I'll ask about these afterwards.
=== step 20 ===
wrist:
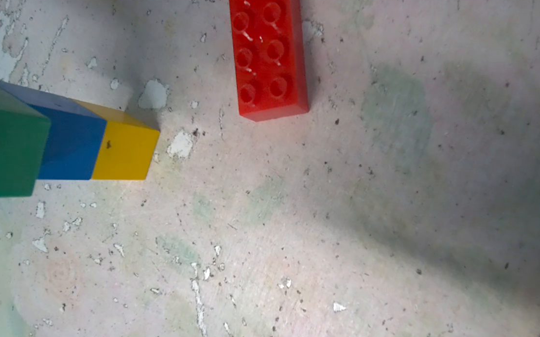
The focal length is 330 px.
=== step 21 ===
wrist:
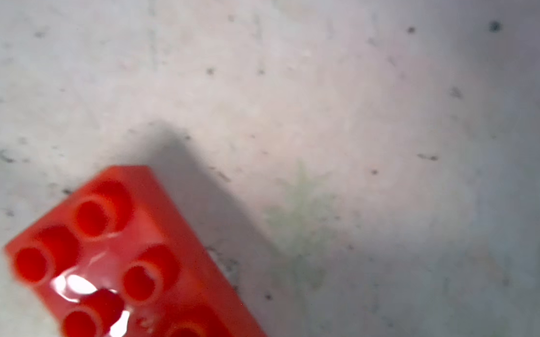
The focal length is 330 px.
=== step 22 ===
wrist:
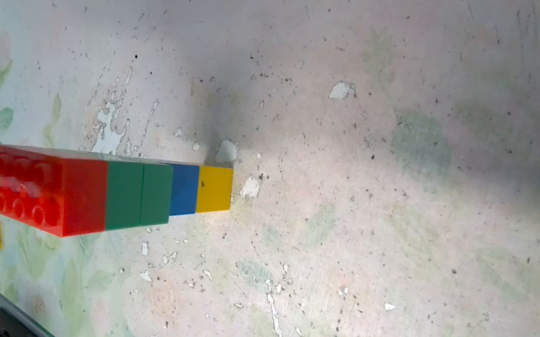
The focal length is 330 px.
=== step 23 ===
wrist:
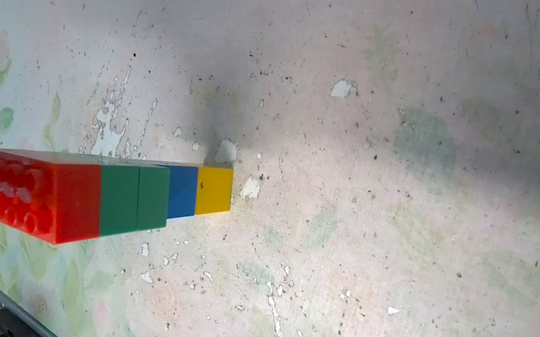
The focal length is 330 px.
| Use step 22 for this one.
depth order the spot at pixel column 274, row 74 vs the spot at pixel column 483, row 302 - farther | the spot at pixel column 274, row 74 |
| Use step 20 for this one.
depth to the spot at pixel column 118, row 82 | 0.226 metres |
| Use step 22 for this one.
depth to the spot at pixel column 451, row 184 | 0.187 metres |
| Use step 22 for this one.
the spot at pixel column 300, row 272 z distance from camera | 0.233 metres |
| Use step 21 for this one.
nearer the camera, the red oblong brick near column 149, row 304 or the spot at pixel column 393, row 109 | the red oblong brick near column 149, row 304 |
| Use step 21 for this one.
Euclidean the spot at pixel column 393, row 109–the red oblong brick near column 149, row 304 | 0.079 metres |
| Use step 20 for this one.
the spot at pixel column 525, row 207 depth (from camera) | 0.137 metres |
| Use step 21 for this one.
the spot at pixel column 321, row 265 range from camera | 0.094 metres |
